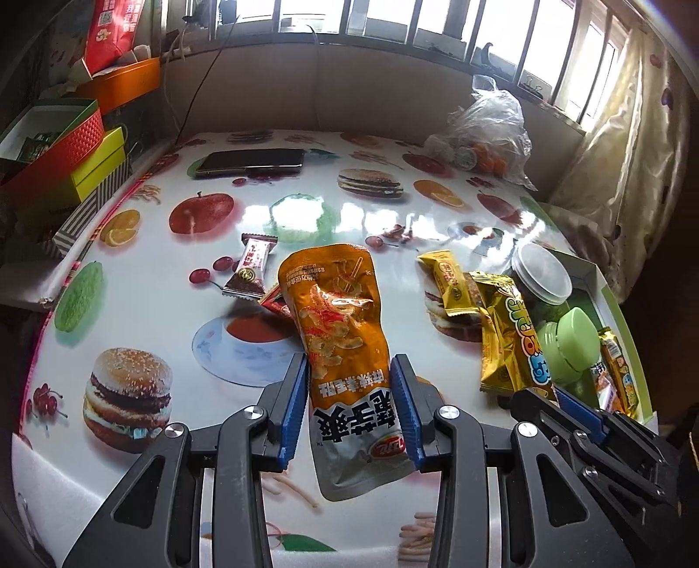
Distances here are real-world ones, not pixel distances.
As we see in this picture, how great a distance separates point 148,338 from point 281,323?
0.115 m

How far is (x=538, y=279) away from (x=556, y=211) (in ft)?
1.909

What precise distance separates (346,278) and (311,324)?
0.030 metres

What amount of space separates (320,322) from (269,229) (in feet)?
0.599

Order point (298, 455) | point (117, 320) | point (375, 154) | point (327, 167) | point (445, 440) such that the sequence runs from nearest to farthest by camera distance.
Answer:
point (445, 440) → point (298, 455) → point (117, 320) → point (327, 167) → point (375, 154)

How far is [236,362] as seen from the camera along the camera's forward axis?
176 millimetres

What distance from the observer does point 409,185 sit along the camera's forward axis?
14.40 inches

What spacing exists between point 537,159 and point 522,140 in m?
0.281

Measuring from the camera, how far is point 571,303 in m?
0.259

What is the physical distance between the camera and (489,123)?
1.218 feet

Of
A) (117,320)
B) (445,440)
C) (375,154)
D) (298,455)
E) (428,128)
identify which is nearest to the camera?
(445,440)

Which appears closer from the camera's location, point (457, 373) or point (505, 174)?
point (457, 373)

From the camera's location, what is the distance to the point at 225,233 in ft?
0.839

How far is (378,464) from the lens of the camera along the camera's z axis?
102 mm

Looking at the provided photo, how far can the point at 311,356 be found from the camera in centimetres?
11.3

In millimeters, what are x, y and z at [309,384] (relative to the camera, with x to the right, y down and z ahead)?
(-16, 39, 111)

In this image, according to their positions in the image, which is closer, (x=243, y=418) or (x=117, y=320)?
(x=243, y=418)

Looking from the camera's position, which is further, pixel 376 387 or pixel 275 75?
pixel 275 75

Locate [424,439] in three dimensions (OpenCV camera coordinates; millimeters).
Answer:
(23, 44, 71)

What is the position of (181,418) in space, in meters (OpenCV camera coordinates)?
(-0.113, 0.085, 0.144)

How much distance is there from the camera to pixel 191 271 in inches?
8.66

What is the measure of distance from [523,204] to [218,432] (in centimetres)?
54.6

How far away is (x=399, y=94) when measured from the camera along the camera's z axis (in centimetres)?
44.9
